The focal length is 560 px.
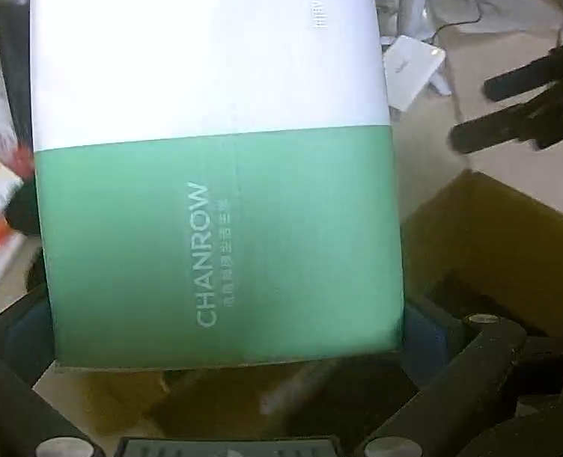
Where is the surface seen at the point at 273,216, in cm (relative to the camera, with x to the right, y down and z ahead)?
(-0.2, -0.3, 11.8)

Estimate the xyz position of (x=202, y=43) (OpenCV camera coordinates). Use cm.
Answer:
(-1.7, -4.0, 11.5)

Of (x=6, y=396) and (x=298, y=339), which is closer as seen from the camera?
(x=6, y=396)

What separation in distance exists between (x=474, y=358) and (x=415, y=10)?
29.50 inches

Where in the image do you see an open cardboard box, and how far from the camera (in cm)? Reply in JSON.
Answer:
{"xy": [532, 237], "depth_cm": 33.9}

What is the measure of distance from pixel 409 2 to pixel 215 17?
0.708 meters

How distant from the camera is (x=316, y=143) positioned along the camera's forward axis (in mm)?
117

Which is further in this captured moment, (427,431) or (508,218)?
(508,218)

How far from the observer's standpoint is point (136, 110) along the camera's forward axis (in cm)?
11.6

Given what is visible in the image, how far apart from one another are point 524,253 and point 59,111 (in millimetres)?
318

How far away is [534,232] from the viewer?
336mm

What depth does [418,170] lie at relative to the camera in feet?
2.029

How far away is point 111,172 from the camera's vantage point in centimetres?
11.6

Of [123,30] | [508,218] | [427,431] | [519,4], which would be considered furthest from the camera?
[519,4]

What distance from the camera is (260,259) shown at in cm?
11.8

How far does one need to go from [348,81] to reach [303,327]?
5.4 cm

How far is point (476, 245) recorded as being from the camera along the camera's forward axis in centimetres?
37.3

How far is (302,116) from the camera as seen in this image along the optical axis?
0.116 m
